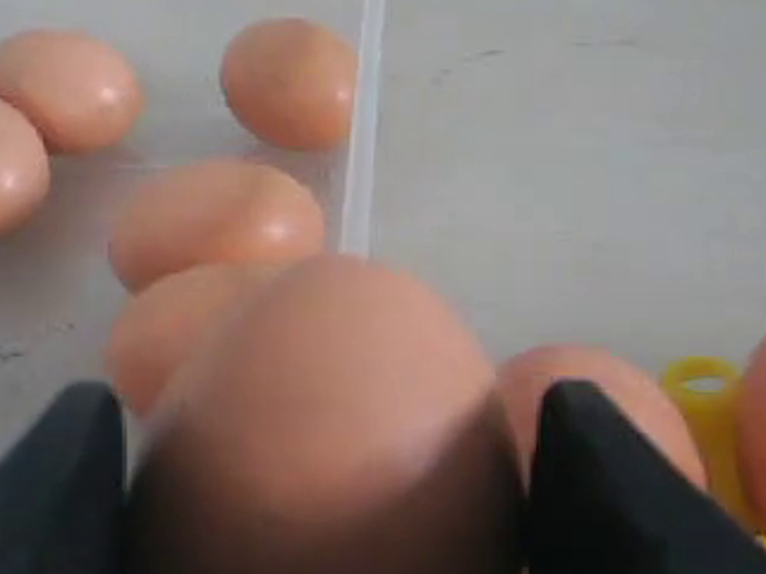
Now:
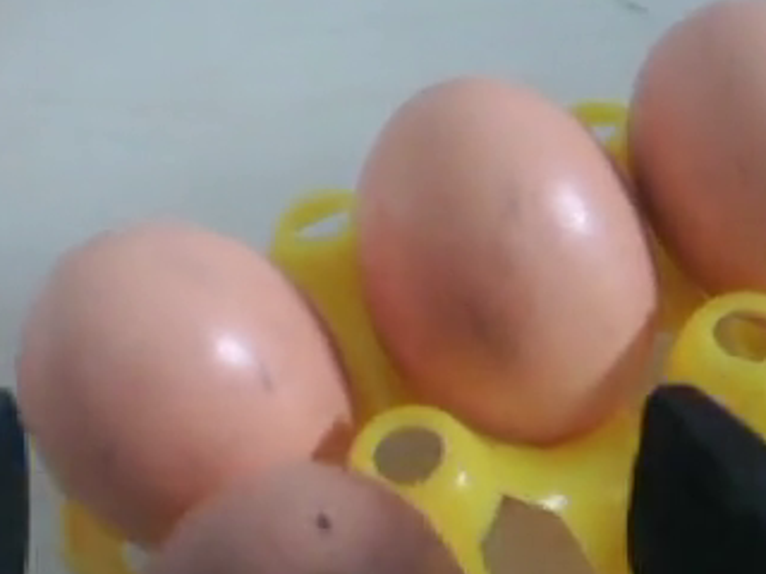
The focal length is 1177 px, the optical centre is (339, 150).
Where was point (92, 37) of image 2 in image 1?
[503, 196]
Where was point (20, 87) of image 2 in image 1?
[440, 224]
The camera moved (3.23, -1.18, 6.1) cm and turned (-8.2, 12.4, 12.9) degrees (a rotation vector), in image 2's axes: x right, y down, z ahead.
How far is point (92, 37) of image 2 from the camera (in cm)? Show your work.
In image 1: (503, 196)
Lens distortion: small
Without the rotation = (503, 196) rotated by (8.2, -12.4, -12.9) degrees = (236, 19)
Shift in x = 236 − 92 = 144 px
Pixels from centre = 236 − 339 = -103 px
Depth = (focal length × move right − pixels from centre × move ahead) / shift = (1177 × 3.23 − (-103) × 6.1) / 144 = (3801.71 − (-628.3)) / 144 = 4430.01 / 144 = 30.8 cm
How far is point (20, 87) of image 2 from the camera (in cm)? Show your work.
In image 1: (440, 224)
Lens distortion: small
Without the rotation = (440, 224) rotated by (8.2, -12.4, -12.9) degrees = (181, 60)
Shift in x = 181 − 20 = 161 px
Pixels from centre = 181 − 339 = -158 px
Depth = (focal length × move right − pixels from centre × move ahead) / shift = (1177 × 3.23 − (-158) × 6.1) / 161 = (3801.71 − (-963.8)) / 161 = 4765.51 / 161 = 29.6 cm
